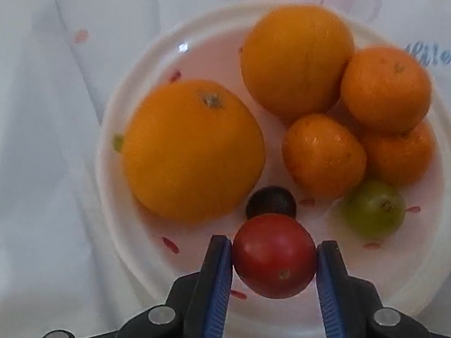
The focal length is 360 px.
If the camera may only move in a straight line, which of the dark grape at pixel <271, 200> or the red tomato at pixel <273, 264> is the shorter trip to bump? the red tomato
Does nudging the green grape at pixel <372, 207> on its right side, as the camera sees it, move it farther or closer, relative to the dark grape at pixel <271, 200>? closer
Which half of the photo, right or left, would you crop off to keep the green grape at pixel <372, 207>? left
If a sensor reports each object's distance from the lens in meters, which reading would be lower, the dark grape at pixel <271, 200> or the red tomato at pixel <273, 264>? the red tomato
